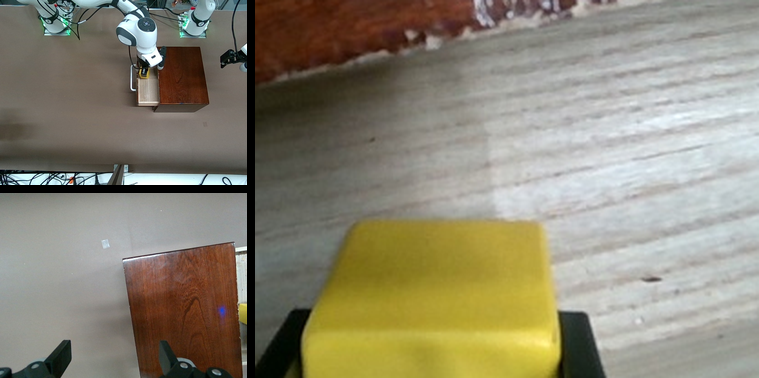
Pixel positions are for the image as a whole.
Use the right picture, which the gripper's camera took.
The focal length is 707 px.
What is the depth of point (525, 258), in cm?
15.7
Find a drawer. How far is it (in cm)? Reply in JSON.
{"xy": [721, 129], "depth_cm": 20.7}
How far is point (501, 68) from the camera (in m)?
0.201
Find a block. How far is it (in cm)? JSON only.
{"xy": [432, 367], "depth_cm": 13.0}
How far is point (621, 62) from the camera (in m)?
0.203
